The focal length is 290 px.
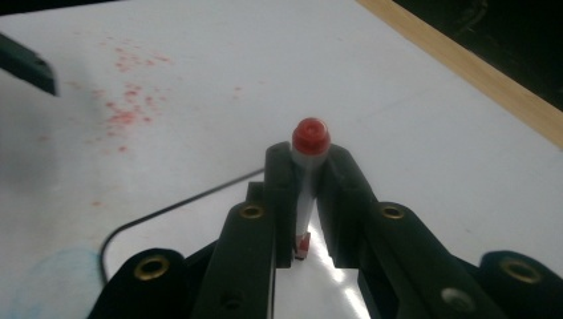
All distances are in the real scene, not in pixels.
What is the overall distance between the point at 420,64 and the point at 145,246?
32.5 centimetres

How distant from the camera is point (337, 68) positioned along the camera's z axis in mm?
302

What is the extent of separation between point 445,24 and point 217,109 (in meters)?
1.620

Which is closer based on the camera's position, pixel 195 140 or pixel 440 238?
pixel 440 238

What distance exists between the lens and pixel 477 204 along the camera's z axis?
220 millimetres

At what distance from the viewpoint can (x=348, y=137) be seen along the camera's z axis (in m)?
0.246

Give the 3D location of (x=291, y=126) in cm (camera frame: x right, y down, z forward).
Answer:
(0.9, -2.7, 24.6)

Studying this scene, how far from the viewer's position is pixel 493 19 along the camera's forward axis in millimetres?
1483

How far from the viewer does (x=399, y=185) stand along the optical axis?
0.223 metres

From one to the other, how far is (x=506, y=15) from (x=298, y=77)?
1716mm

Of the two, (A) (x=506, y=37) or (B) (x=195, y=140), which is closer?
(B) (x=195, y=140)

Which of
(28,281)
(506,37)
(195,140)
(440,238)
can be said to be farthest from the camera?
(506,37)

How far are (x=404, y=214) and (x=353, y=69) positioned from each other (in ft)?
0.859

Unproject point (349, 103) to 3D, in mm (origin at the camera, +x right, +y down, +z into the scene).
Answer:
(65, -53, 272)

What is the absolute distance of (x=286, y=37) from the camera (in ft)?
1.067

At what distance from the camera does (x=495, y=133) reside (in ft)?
0.887

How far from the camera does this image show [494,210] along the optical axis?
21.8 centimetres

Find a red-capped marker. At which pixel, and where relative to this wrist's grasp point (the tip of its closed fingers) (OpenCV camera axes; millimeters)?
(310, 170), offset (0, -3, -20)
